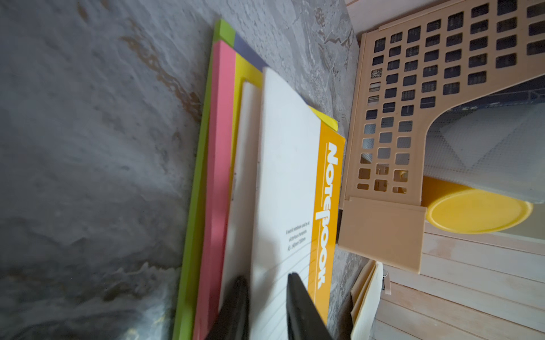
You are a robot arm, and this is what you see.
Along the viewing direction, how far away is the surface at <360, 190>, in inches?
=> 10.2 in.
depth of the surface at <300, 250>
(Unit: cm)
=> 13.0 cm.
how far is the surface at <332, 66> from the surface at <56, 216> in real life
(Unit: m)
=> 0.253 m.
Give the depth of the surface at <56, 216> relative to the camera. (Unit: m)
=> 0.060 m.
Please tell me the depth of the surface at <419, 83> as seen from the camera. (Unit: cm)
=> 24.6 cm.
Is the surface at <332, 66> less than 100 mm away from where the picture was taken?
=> No.
